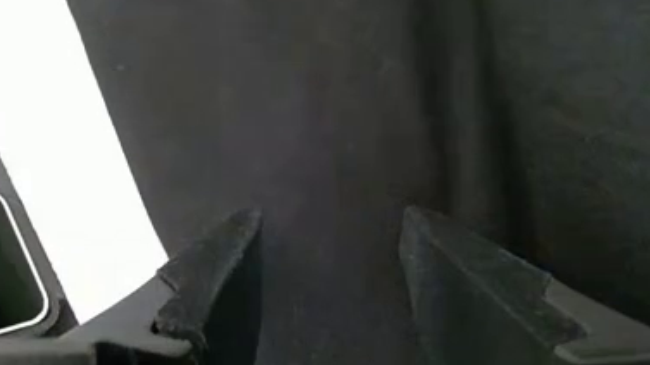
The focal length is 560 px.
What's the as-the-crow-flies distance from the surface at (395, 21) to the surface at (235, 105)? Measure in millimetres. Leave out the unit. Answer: 43
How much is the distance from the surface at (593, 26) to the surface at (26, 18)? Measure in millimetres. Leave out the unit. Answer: 149
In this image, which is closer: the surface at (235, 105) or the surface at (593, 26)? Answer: surface at (593, 26)
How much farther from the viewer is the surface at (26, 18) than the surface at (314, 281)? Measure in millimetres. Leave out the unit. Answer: 27
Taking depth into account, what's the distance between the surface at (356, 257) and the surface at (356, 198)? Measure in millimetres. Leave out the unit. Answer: 13
